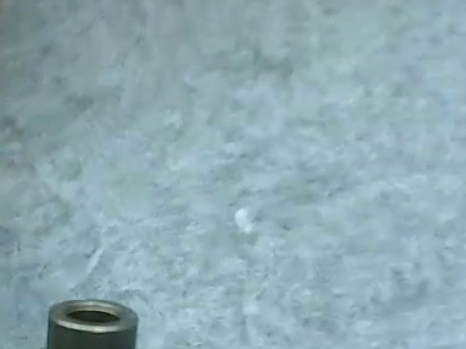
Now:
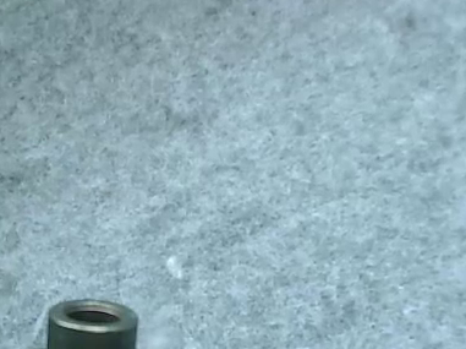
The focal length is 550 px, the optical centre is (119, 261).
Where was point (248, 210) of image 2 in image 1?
[329, 170]
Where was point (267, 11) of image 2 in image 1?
out of view
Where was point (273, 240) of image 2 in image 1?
[350, 206]
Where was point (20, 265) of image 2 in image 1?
[78, 195]
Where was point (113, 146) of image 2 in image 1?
[192, 82]
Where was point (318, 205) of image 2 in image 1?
[403, 175]
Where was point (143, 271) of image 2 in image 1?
[209, 219]
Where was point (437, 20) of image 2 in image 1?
out of view
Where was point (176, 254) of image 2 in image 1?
[246, 206]
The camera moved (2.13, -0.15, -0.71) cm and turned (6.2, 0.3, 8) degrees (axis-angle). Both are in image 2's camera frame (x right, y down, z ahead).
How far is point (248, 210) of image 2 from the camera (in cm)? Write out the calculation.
Match in image 1: (329, 170)
Lens distortion: small
Without the rotation = (329, 170) rotated by (-6.2, -0.3, -8) degrees = (312, 203)
Shift in x = 312 − 248 = 64 px
Pixels from centre = 312 − 119 = 193 px
Depth = (focal length × move right − pixels from centre × move ahead) / shift = (550 × 2.13 − 193 × (-0.71)) / 64 = (1171.5 − (-137.03)) / 64 = 1308.53 / 64 = 20.4 cm
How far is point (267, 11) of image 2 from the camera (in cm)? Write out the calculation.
Match in image 1: out of view, so can't triangulate
Depth by eye ≈ 23.1 cm
